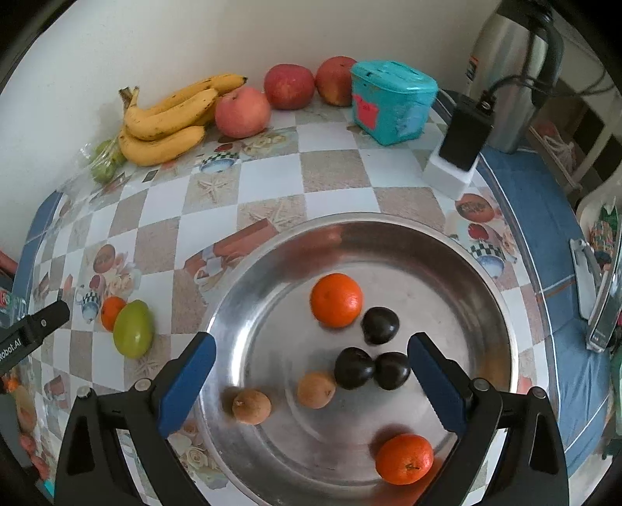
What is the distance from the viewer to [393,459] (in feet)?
0.356

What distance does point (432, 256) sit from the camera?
0.547 feet

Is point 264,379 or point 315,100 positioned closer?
point 264,379

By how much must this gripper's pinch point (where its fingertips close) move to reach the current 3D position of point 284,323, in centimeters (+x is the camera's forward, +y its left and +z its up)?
(4.7, 2.0, -0.5)

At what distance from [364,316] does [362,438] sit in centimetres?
9.4

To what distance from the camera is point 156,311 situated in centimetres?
19.0

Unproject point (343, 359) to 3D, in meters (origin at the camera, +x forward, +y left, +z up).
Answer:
(0.145, -0.022, -0.059)

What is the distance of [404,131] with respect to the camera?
0.223m

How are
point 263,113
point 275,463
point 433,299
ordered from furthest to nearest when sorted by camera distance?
point 263,113, point 433,299, point 275,463

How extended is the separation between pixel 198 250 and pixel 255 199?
0.242 feet

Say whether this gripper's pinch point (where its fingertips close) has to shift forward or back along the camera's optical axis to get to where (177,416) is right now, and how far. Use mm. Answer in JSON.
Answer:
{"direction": "back", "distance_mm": 66}

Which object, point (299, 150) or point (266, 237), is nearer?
point (266, 237)

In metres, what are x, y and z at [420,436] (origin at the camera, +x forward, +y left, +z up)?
(0.121, -0.076, -0.116)

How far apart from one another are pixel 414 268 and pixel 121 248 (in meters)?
0.316

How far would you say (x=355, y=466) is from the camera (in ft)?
0.425

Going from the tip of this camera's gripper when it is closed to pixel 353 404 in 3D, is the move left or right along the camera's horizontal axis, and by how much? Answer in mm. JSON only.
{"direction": "right", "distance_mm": 31}

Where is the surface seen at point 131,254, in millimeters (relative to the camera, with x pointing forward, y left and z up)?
(216, 202, 15)

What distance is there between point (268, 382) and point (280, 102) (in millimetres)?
328

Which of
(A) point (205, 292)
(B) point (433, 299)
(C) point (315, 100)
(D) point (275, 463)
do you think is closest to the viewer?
(D) point (275, 463)

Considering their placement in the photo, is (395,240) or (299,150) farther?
(299,150)

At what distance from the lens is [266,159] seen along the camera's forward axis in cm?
24.4

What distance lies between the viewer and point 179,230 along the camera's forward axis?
21.9 cm

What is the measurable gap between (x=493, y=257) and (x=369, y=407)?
17.7 cm

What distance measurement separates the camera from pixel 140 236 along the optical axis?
8.77 inches

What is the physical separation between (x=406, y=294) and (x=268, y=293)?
4.24 inches

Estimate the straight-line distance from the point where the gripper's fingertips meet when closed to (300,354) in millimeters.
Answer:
48

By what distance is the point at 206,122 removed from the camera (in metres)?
0.274
